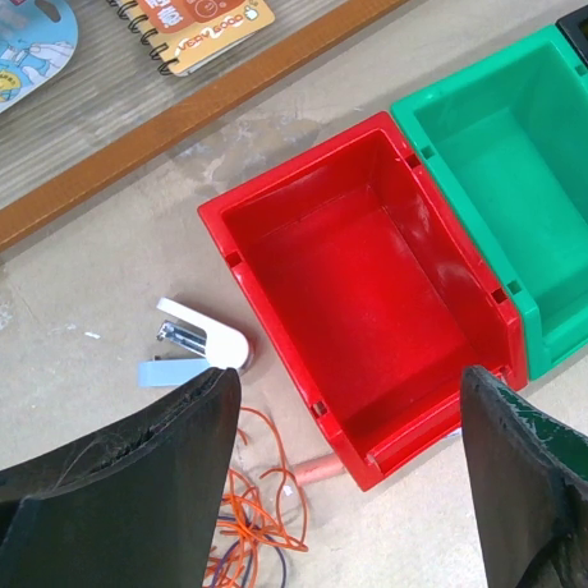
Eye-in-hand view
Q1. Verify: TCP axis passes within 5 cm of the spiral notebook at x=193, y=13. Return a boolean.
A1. False

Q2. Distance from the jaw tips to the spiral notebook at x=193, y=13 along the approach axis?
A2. The spiral notebook at x=193, y=13 is 29.7 cm ahead.

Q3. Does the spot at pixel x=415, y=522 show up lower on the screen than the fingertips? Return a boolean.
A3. True.

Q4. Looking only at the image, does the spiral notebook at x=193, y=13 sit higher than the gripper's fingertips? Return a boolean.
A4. True.

